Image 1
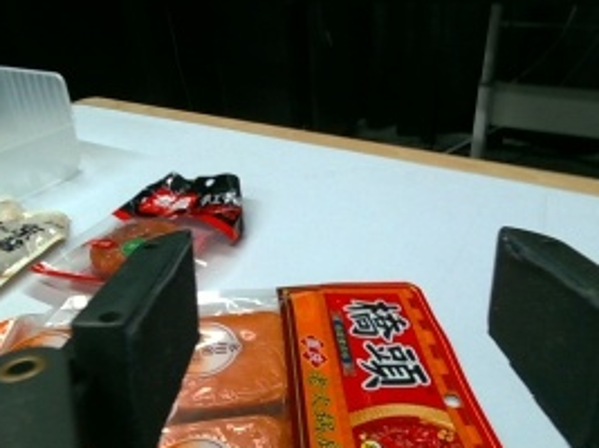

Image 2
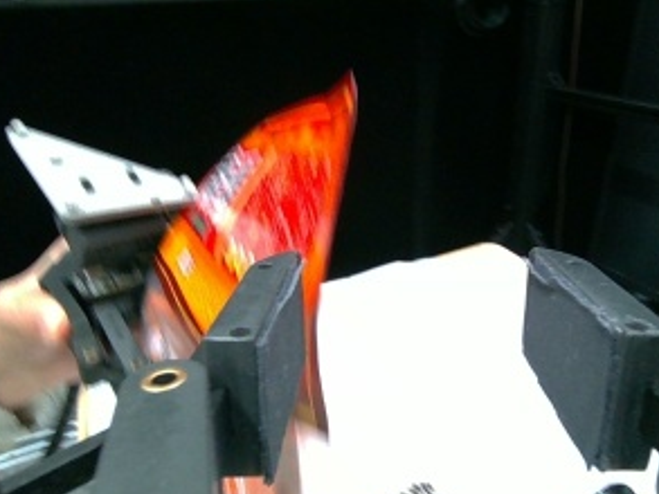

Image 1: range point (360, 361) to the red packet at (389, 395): 24 millimeters
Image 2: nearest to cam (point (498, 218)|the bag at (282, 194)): The bag at (282, 194)
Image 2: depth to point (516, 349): 509 millimeters
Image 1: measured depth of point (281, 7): 1631 millimeters
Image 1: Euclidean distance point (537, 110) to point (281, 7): 920 millimeters
